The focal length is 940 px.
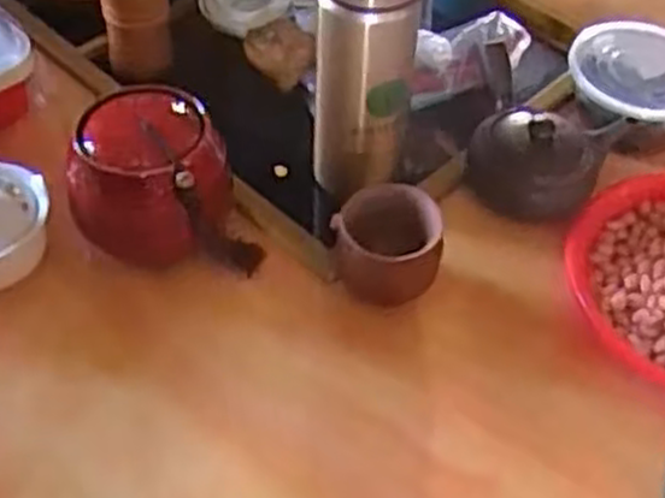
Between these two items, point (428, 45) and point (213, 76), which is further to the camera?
point (213, 76)

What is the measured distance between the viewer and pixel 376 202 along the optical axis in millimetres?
592

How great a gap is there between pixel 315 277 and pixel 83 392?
0.167 metres

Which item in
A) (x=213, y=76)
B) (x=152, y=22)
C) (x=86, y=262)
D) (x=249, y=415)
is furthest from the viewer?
(x=213, y=76)

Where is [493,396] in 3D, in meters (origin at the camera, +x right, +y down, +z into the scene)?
(0.101, 0.092, 0.599)

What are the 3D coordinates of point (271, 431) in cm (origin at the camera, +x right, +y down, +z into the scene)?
(-3.7, 11.0, 58.5)

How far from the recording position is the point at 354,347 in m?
0.626

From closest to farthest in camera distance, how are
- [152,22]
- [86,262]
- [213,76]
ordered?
[86,262]
[152,22]
[213,76]

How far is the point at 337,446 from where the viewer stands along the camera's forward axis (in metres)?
0.580

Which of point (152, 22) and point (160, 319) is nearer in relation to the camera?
point (160, 319)

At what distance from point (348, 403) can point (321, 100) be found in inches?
8.25

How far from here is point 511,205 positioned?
2.170 feet

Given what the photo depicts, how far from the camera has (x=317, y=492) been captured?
1.832 feet

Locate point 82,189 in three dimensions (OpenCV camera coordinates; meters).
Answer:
(-0.158, -0.038, 0.600)

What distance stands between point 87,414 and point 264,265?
15.1cm

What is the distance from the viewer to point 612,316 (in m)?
0.620

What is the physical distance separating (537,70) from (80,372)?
44.0 cm

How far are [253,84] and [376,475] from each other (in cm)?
38.6

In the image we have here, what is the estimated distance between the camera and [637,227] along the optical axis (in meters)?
0.672

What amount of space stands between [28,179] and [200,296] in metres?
0.136

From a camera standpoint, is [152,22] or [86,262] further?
[152,22]

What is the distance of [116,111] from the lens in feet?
2.006

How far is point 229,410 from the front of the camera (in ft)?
1.947
